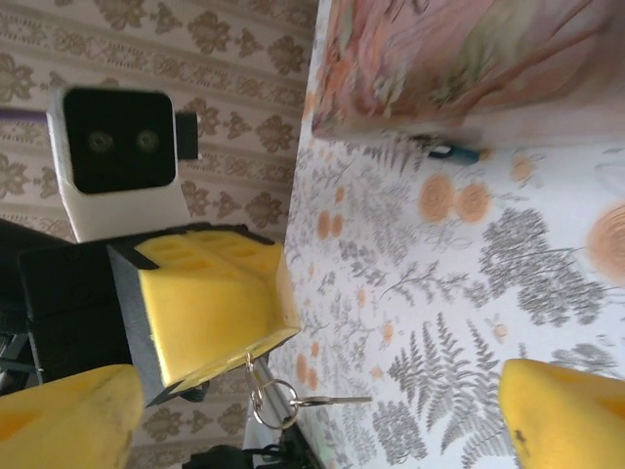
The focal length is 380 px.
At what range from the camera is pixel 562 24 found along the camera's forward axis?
0.13m

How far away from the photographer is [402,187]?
356 mm

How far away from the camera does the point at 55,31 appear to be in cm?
55.7

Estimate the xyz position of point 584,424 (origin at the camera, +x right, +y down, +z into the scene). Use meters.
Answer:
(0.048, 0.034, 0.067)

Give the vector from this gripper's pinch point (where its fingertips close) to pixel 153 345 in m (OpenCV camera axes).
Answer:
(-0.048, -0.003, 0.016)

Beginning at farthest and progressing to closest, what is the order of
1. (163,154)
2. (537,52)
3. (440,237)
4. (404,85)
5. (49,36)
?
(49,36) > (440,237) > (404,85) > (163,154) > (537,52)

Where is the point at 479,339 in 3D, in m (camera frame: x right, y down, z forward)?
(0.112, 0.071, 0.257)

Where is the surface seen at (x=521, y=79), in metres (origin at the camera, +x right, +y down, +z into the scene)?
(0.080, -0.060, 0.147)

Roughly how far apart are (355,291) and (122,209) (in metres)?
0.29

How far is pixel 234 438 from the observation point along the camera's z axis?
0.77 metres

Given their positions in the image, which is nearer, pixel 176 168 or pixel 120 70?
pixel 176 168

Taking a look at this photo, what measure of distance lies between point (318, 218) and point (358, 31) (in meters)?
0.28

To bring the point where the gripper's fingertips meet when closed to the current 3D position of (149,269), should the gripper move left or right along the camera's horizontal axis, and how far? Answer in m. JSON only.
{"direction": "left", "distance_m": 0.050}

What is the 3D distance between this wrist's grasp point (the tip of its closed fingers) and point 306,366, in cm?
44.9

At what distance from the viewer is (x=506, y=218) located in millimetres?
248

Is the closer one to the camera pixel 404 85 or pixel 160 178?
pixel 160 178

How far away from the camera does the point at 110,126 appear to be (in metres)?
0.15

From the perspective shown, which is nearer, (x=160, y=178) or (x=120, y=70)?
(x=160, y=178)

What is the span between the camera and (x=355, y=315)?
1.347 ft

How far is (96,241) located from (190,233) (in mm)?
36

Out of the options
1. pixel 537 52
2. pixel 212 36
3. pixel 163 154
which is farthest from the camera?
pixel 212 36

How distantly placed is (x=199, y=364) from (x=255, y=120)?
2.078 ft

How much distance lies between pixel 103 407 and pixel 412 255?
28.4 centimetres

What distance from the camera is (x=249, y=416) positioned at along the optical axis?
2.438ft

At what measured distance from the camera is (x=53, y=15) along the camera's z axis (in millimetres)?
553

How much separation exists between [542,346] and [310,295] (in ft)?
1.12

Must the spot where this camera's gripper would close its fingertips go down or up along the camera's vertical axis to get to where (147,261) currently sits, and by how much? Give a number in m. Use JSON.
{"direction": "up", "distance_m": 0.027}
